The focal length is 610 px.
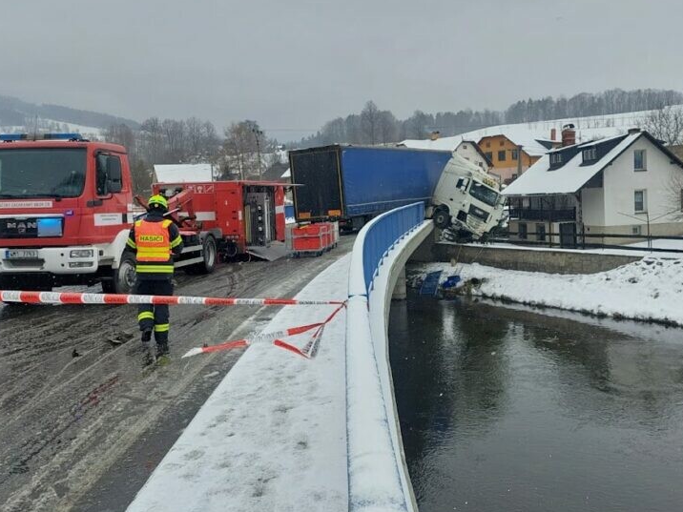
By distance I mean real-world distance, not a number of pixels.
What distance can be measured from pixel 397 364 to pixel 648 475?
24.0ft

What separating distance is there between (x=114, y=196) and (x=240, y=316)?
3.42 metres

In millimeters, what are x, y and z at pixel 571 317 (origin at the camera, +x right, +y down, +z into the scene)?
(7979, 2118, 20514)

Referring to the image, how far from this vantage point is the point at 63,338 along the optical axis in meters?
8.83

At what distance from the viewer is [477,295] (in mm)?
25460

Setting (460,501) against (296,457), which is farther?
(460,501)

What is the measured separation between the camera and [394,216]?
602 inches

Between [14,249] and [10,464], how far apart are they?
6642 mm

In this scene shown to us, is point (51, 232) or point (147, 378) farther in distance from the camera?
point (51, 232)

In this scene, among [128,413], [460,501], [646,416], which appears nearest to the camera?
[128,413]

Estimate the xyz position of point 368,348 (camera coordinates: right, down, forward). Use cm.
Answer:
(20, 65, 431)

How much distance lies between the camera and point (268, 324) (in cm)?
922

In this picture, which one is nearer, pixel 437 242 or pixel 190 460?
pixel 190 460

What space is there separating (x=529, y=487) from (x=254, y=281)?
8.15 m

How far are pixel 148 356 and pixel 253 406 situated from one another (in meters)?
2.50

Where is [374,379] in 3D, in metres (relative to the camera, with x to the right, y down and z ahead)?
(0.20, 0.73, 3.58)

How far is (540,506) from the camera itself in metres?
7.09

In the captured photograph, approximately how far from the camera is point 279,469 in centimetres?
438

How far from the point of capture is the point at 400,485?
2231mm

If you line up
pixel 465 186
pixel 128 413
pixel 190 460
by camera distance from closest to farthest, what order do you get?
pixel 190 460, pixel 128 413, pixel 465 186

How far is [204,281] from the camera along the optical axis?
14491mm

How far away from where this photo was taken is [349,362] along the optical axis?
159 inches

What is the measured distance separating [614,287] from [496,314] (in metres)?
4.42
